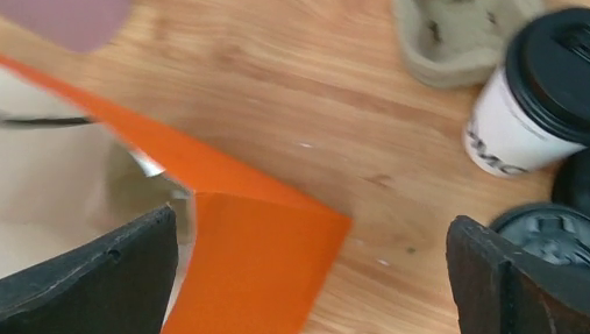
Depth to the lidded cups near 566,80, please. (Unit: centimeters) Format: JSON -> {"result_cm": 27.6}
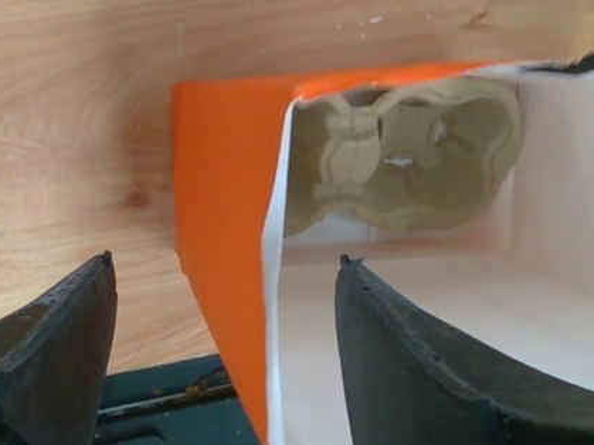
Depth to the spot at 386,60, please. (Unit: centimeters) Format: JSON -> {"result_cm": 42.0}
